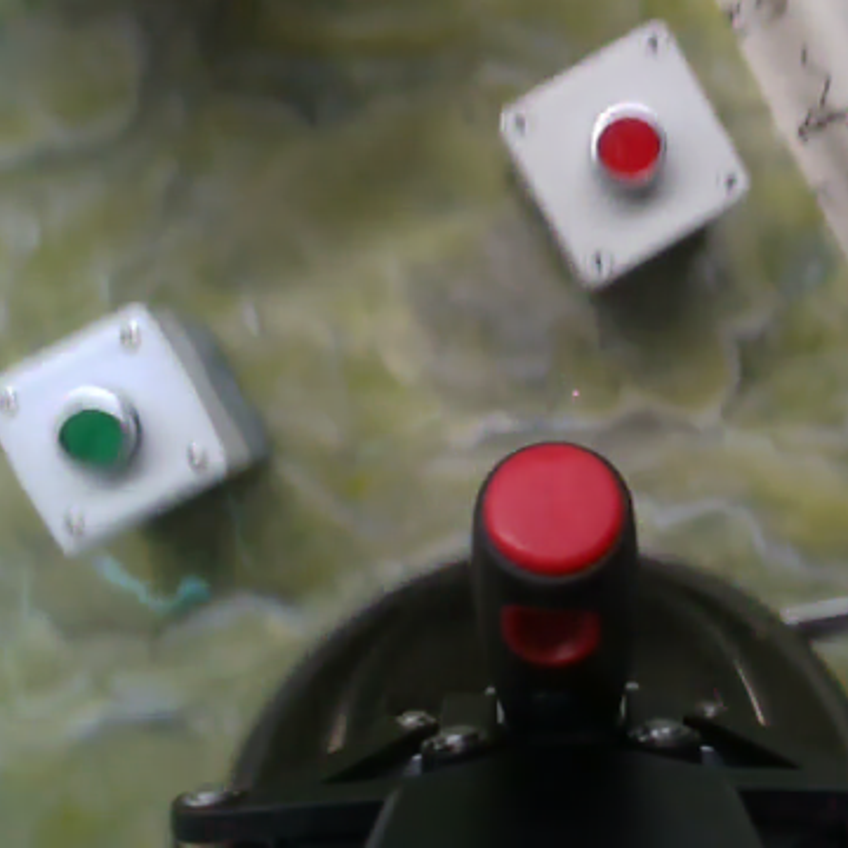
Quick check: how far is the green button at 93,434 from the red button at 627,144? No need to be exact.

23 centimeters

